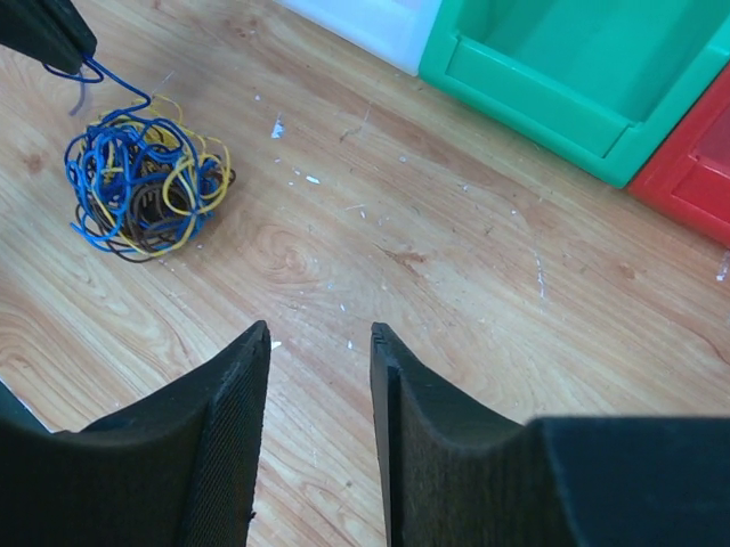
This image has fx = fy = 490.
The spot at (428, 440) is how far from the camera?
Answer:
about 6.4 cm
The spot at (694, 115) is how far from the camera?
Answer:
about 20.9 cm
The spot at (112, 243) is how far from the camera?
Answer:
about 28.3 cm
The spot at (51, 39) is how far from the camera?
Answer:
about 18.1 cm
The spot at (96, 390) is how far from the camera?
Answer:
about 27.9 cm
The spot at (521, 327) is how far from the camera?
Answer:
about 25.6 cm
